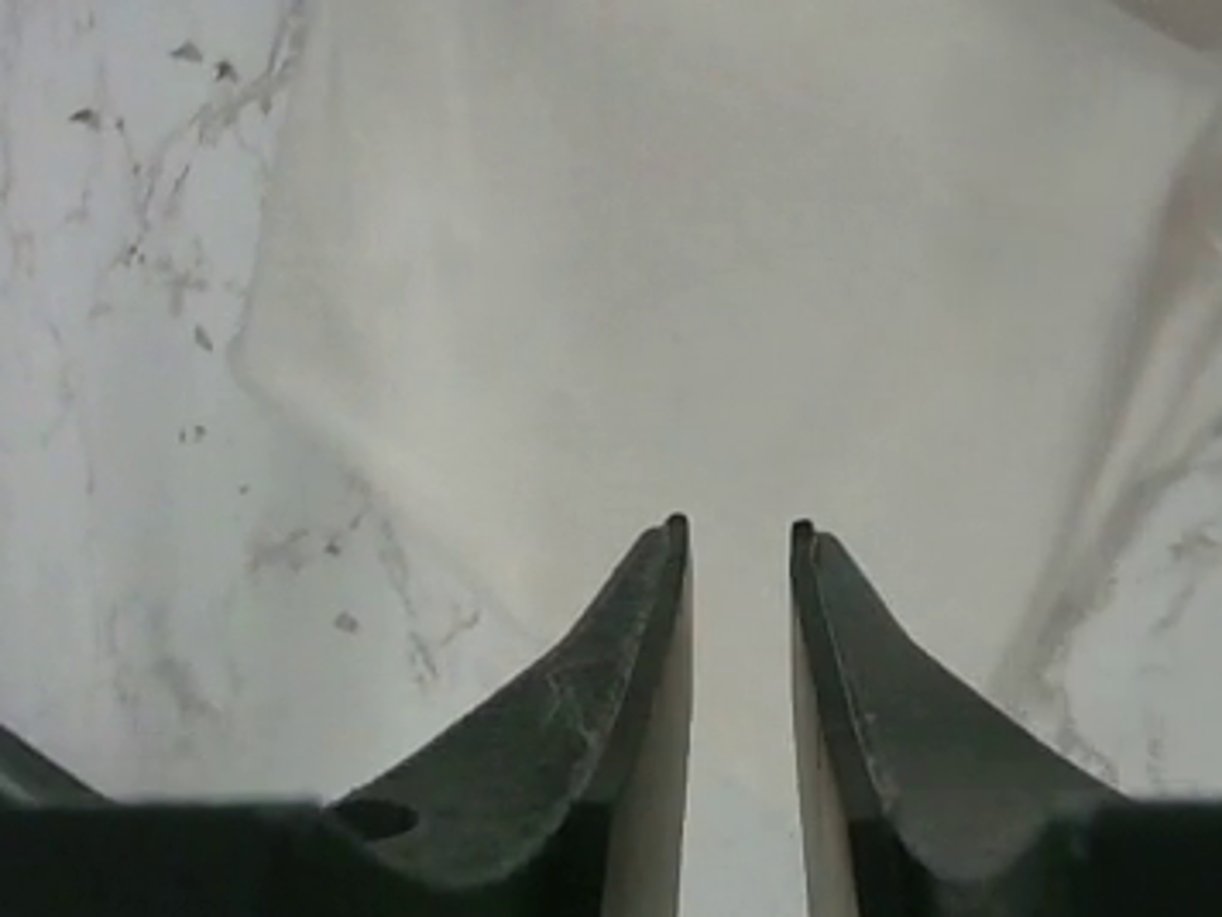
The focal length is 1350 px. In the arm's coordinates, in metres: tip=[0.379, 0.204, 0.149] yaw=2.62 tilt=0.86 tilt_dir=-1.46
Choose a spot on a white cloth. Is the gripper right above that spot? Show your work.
White cloth: pixel (825, 8)
Going straight down, the gripper lands at: (1111, 374)
Error right in the image ~ -0.048 m
Error up in the image ~ 0.066 m
Image right, in the arm's axes = (cos(yaw), sin(yaw)) = (cos(2.62), sin(2.62)) = (-0.867, 0.498)
Image up, in the arm's axes = (-sin(yaw), cos(yaw)) = (-0.498, -0.867)
Move = error right * image right + error up * image up = -0.048 * (-0.867, 0.498) + 0.066 * (-0.498, -0.867) = (0.009, -0.081) m
Target = tip + move = (0.379, 0.204) + (0.009, -0.081) = (0.388, 0.123) m
Length of the move = sqrt(0.009**2 + (-0.081)**2) = 0.081 m
Lined up (within 0.02 m)? 0.081 >= 0.02, so no
